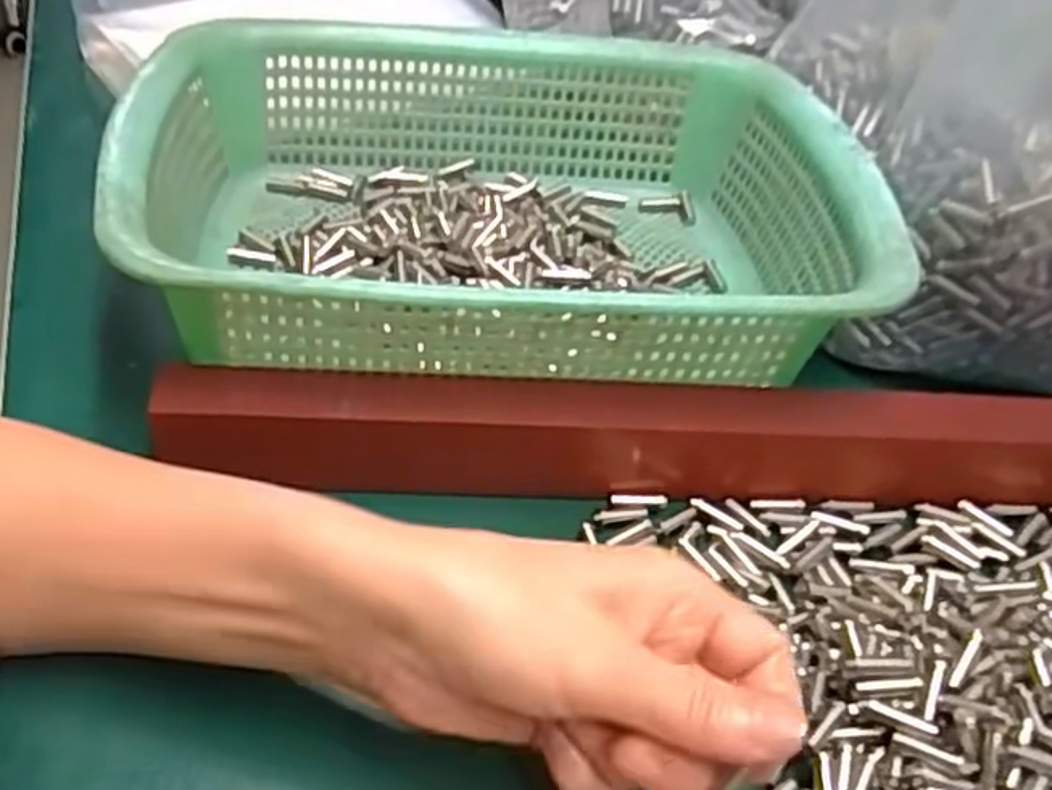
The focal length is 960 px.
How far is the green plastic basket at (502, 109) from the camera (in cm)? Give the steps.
Endpoints: (92, 192), (907, 228)
True size ≈ 35.6 cm
Size in pixels = √((907 - 92)² + (228 - 192)²) = 816 px
Distance = focal length · true size / size in pixels = 960 · 35.6 / 816 = 41.9 cm
